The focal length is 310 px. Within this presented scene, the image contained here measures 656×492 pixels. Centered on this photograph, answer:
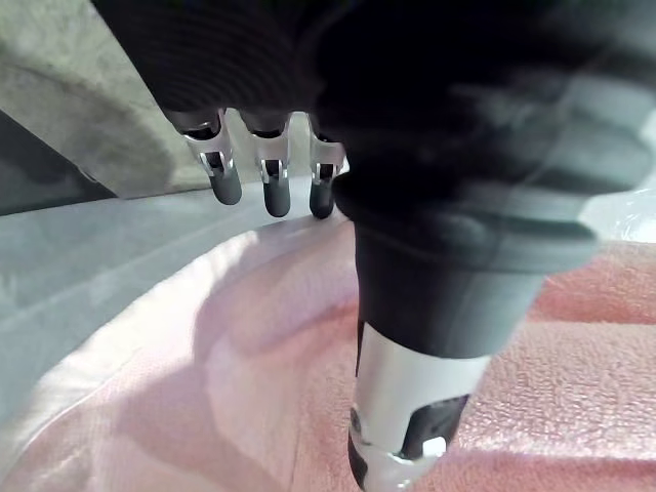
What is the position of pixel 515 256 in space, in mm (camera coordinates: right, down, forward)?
(30, 0, 52)

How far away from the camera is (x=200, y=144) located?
130 millimetres

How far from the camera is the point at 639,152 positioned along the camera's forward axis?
48 millimetres

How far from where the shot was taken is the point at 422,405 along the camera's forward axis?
0.236 ft

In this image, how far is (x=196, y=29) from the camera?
2.47 inches

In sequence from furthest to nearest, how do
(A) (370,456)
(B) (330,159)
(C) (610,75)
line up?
1. (B) (330,159)
2. (A) (370,456)
3. (C) (610,75)

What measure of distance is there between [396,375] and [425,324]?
17 millimetres

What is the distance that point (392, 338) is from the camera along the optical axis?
0.07 m

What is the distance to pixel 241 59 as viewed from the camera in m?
0.07

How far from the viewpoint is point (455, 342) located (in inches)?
2.43

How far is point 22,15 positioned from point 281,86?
118 millimetres

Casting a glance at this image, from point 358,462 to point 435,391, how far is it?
0.124 feet

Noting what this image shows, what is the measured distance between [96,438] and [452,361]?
0.16 metres

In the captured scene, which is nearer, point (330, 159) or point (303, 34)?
point (303, 34)

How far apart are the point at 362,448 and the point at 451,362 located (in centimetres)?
4.1

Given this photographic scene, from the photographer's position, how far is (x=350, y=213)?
6.1cm

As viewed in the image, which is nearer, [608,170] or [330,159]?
[608,170]

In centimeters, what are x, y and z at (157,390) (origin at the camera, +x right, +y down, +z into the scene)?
(-8.8, 6.7, 15.1)

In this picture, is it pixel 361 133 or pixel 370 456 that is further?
pixel 370 456

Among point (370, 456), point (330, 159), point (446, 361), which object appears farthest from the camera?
point (330, 159)

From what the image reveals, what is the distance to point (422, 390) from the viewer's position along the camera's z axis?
69mm

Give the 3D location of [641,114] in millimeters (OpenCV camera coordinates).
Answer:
(45, -21, 45)
